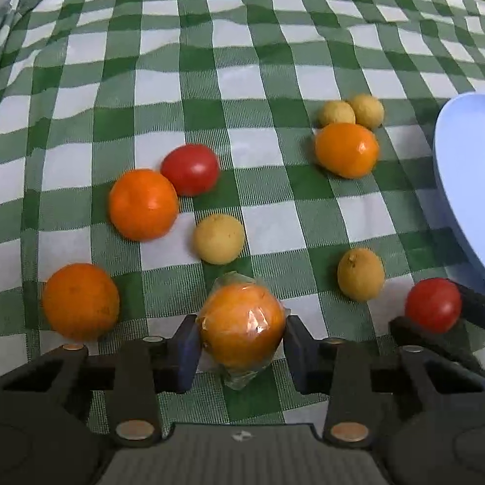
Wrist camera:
width across the plastic-wrapped orange located at (239, 320): 3.4cm.
nearer to lens (the green-and-white checked plastic cloth located at (163, 29) / the plastic-wrapped orange located at (239, 320)): The plastic-wrapped orange.
